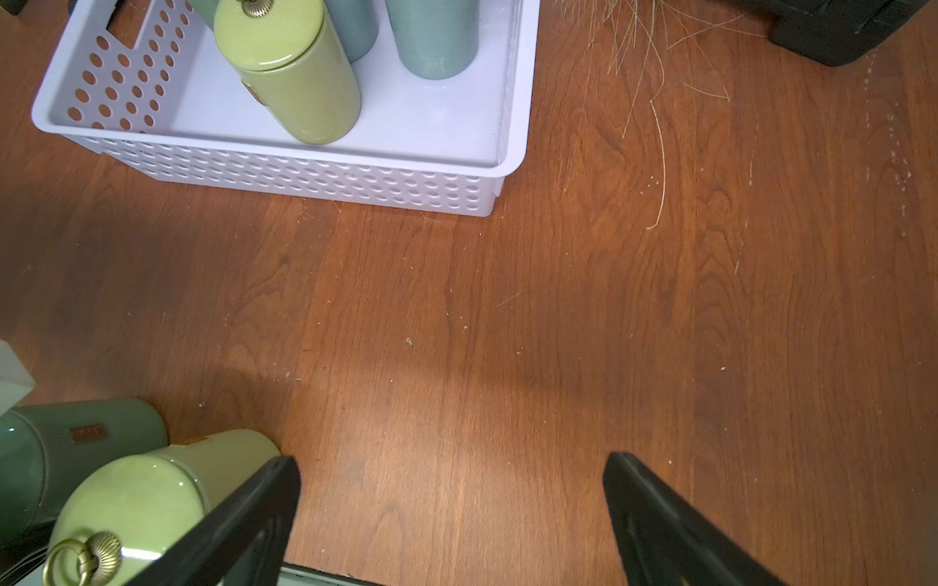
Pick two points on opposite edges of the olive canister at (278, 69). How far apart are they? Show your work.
Physical size ≈ 7.3 cm
Opposite edges: (245, 84), (340, 42)
Size in the image = √((340 - 245)² + (84 - 42)²) = 104 px
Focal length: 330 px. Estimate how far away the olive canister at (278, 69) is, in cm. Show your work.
Distance = focal length × physical size / size in the image = 330 × 7.3 / 104 = 23.2 cm
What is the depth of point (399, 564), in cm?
23.0
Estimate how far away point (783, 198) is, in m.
0.27
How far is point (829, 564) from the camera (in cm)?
21.8
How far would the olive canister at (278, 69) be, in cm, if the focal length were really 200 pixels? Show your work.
Distance = focal length × physical size / size in the image = 200 × 7.3 / 104 = 14.0 cm
